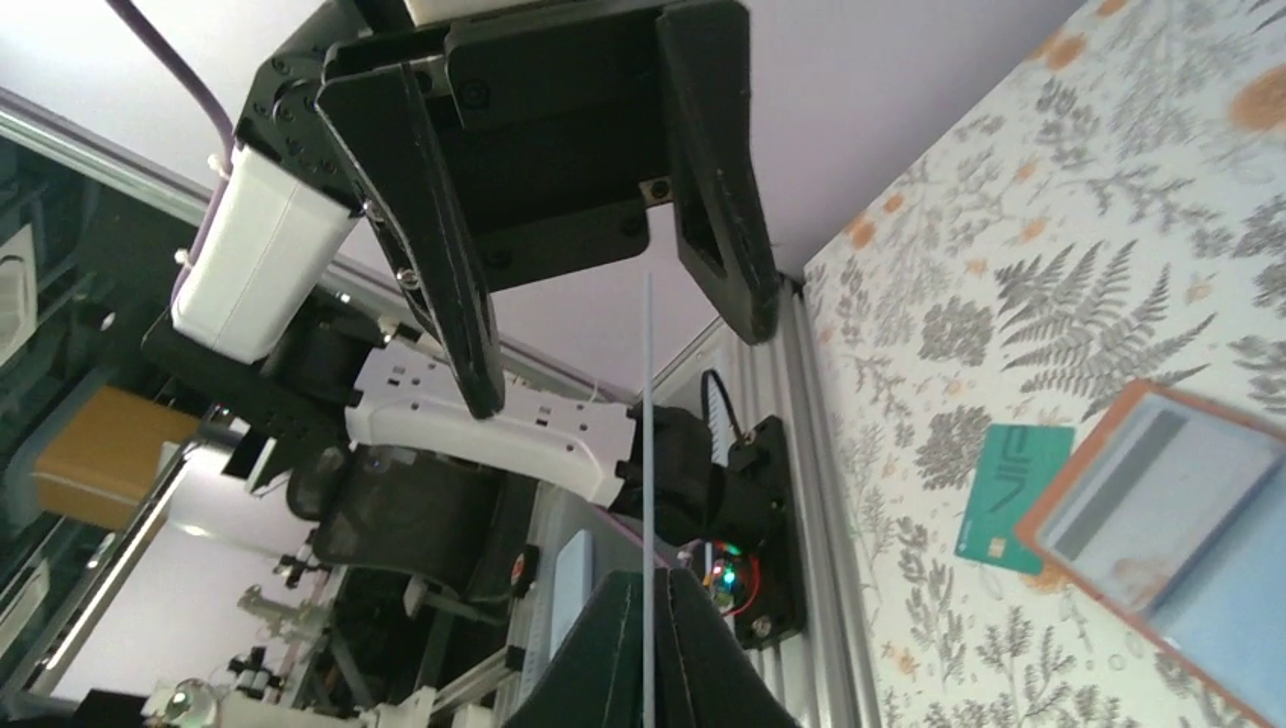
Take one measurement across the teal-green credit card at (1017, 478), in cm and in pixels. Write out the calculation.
Physical span ≈ 8.3 cm
Edge pixels: (996, 564), (1031, 426)
Span in pixels = √((1031 - 996)² + (564 - 426)²) = 142 px
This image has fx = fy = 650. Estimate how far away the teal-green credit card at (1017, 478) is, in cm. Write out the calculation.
Distance = focal length · physical span / span in pixels = 650 · 8.3 / 142 = 38.0 cm
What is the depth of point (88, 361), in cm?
370.5
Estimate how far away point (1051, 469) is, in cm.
36.0
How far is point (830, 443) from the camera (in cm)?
53.0
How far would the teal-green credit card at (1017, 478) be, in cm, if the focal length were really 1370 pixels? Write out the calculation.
Distance = focal length · physical span / span in pixels = 1370 · 8.3 / 142 = 80.1 cm
